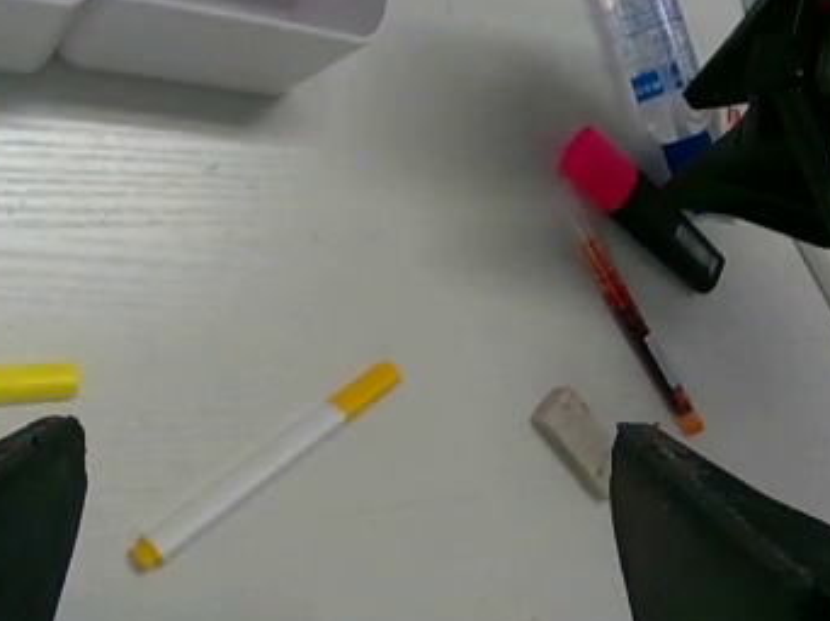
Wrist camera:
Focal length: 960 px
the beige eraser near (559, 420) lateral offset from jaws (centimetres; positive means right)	8.4
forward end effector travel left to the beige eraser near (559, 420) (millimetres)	154
